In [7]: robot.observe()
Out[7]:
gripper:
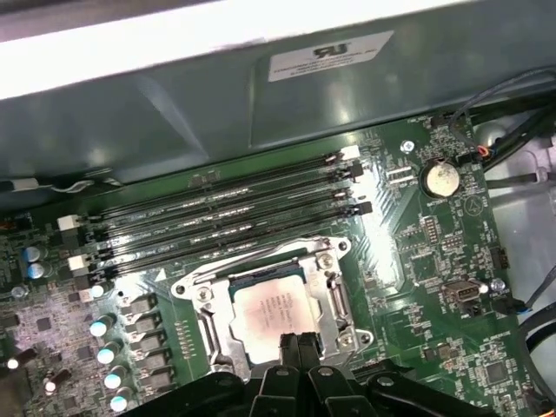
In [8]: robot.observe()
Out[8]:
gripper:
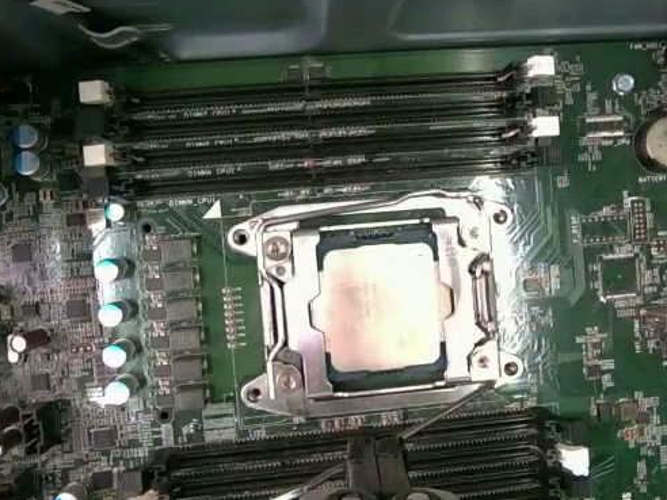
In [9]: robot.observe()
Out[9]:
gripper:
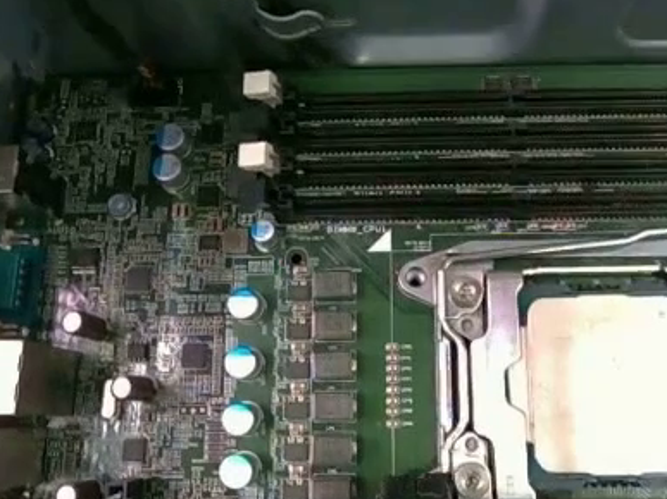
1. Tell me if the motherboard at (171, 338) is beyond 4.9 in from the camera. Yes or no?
Yes
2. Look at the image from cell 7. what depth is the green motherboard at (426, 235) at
8.1 in
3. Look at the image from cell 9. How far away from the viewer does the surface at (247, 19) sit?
7.1 in
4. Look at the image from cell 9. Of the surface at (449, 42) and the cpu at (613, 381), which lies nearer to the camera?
The cpu at (613, 381)
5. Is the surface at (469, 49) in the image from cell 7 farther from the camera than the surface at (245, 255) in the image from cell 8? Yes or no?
No
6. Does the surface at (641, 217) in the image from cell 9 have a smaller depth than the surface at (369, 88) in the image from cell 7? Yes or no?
No
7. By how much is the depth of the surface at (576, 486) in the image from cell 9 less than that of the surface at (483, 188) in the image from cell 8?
1.3 in
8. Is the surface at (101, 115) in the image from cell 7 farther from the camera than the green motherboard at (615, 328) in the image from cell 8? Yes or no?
No
